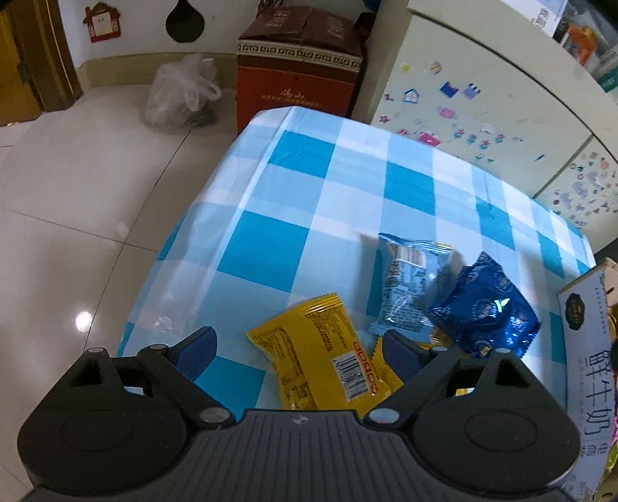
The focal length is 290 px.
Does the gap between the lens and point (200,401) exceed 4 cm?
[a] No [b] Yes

b

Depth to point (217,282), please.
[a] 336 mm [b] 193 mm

b

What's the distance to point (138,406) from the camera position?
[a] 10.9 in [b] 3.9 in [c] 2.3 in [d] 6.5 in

c

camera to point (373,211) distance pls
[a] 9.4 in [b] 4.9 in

a

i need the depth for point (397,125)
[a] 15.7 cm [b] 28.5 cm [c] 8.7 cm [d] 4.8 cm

b

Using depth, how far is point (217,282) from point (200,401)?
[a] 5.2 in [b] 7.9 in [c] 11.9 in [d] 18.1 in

a

